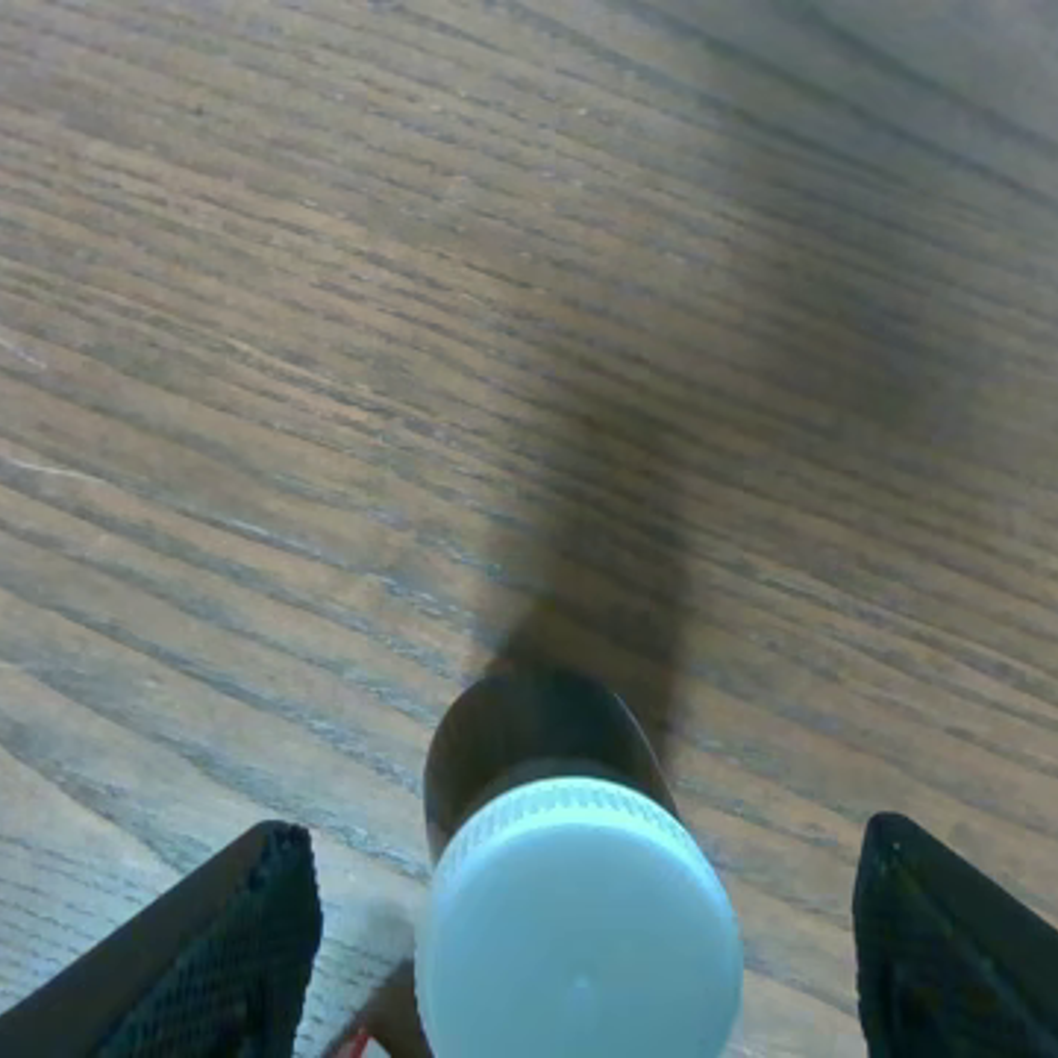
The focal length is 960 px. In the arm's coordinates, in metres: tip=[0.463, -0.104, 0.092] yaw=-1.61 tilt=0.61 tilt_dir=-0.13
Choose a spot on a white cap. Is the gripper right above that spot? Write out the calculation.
White cap: pixel (577, 936)
Going straight down, the gripper lands at: (553, 867)
Gap right in the image ≈ 0.001 m
Gap up in the image ≈ -0.003 m
Image right, in the arm's axes = (cos(yaw), sin(yaw)) = (cos(-1.61), sin(-1.61)) = (-0.039, -0.999)
Image up, in the arm's axes = (-sin(yaw), cos(yaw)) = (0.999, -0.039)
Move = gap right × image right + gap up × image up = 0.001 × (-0.039, -0.999) + (-0.003) × (0.999, -0.039) = (-0.003, -0.001) m
Target = tip + move = (0.463, -0.104) + (-0.003, -0.001) = (0.460, -0.105) m
Distance to move = √((-0.003)² + (-0.001)²) = 0.003 m
Lined up (within 0.02 m)? 0.003 < 0.02, so yes
